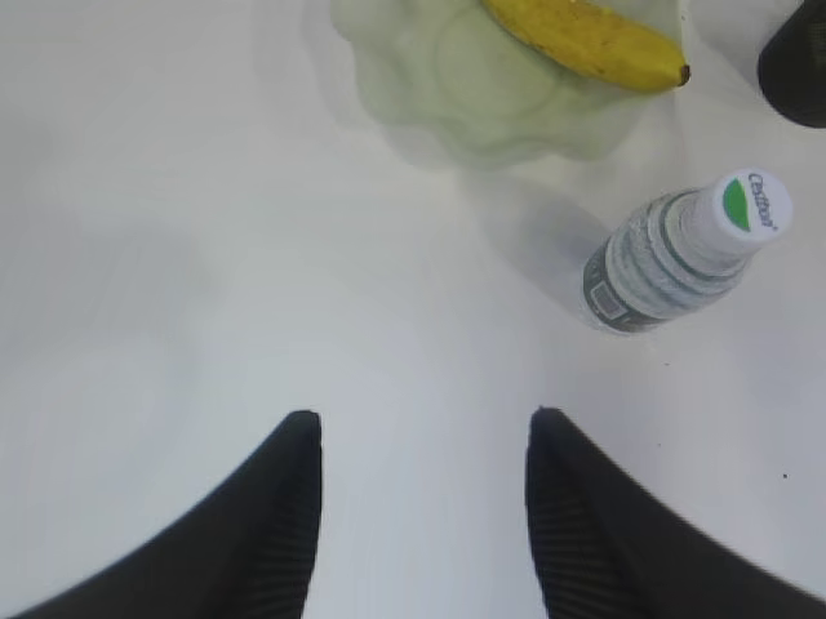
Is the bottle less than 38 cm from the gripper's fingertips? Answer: yes
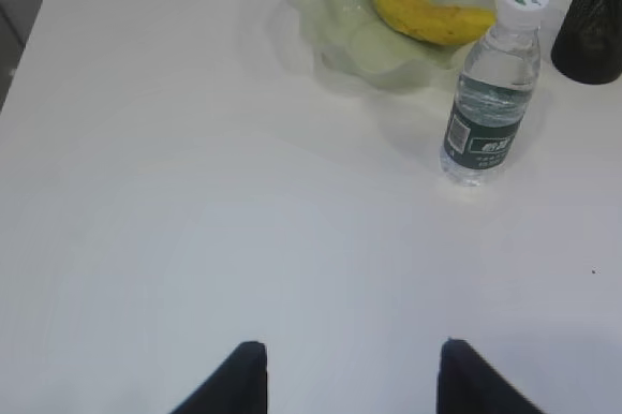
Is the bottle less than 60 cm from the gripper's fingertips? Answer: yes
